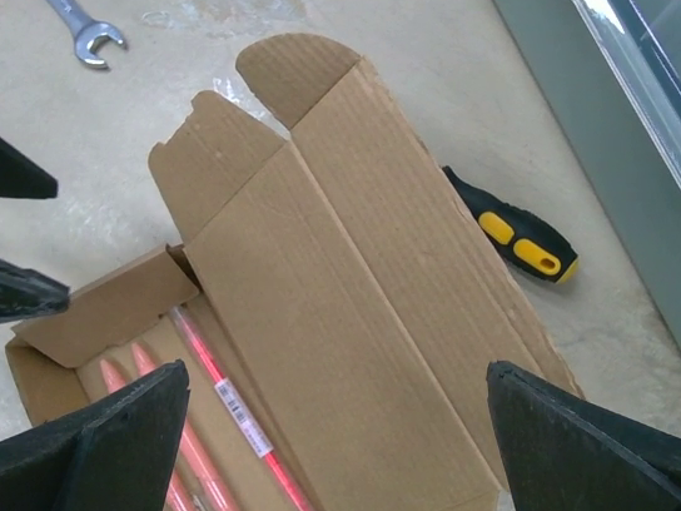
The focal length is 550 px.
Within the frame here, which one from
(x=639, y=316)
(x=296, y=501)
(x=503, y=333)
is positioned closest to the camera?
(x=503, y=333)

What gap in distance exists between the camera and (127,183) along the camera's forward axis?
13.92 inches

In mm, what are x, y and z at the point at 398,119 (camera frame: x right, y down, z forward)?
(23, -54, 215)

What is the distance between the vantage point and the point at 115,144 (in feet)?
1.18

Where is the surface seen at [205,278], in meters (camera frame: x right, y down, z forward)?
(-0.070, 0.012, 0.283)

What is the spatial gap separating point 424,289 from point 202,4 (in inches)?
11.45

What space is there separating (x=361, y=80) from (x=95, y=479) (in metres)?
0.18

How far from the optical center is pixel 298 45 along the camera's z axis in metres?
0.22

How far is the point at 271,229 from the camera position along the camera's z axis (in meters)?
0.26

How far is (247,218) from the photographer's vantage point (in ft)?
0.86

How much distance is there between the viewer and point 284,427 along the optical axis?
0.26m

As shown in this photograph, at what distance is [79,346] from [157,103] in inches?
6.59

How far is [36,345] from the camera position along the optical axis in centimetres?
28.9

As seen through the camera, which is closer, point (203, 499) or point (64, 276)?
point (203, 499)

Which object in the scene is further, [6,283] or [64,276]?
[64,276]

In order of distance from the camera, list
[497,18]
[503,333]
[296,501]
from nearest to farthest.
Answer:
[503,333], [296,501], [497,18]

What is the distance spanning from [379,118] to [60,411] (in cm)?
22.9

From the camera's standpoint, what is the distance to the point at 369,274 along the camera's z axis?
0.23 meters

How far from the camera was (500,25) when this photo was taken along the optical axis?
0.38 metres

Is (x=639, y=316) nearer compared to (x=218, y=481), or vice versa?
(x=218, y=481)

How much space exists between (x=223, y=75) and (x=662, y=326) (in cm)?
32.7

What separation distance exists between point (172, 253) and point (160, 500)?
0.19 meters

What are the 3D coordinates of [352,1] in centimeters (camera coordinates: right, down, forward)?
(0.8, -18.1, 38.9)
